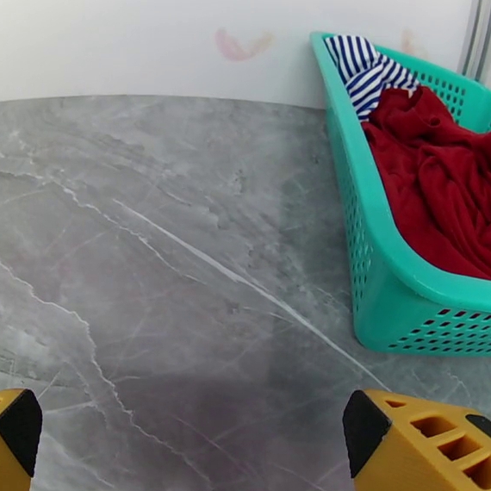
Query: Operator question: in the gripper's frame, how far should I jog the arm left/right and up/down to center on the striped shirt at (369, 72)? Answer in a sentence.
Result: Aligning the claw with the striped shirt at (369, 72) in the gripper's frame takes 16.9 centimeters right and 9.0 centimeters up.
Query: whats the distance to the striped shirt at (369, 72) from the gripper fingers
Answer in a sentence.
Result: Measured at the fingertips, my distance to the striped shirt at (369, 72) is 33.3 centimeters.
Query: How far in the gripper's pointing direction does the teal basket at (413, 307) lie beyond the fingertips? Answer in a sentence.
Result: The along-axis distance from the fingertips to the teal basket at (413, 307) works out to 5.1 centimeters.
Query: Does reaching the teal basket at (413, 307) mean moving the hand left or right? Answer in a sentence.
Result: With the gripper as reference, the teal basket at (413, 307) sits to the right.
